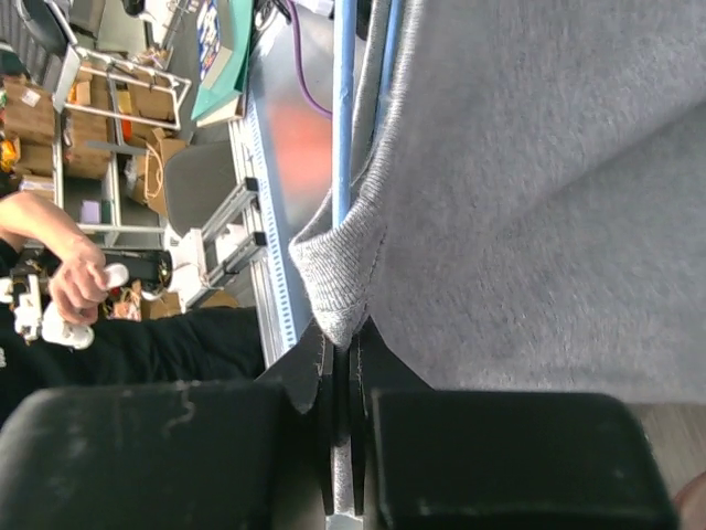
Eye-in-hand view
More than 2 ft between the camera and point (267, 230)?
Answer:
Yes
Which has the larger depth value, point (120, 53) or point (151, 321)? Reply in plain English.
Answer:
Of point (120, 53) and point (151, 321), the one sitting further away is point (120, 53).
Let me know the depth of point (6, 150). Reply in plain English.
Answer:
In this image, the depth of point (6, 150) is roughly 9.3 ft.
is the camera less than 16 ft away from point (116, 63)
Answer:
Yes
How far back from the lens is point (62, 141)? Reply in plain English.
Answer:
Along the camera's viewing axis, point (62, 141) is 10.2 ft out.
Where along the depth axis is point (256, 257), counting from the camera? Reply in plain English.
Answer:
The range from the camera to point (256, 257) is 2.8 ft.
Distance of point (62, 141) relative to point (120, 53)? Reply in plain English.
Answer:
From point (120, 53) to point (62, 141) it is 3.6 ft.
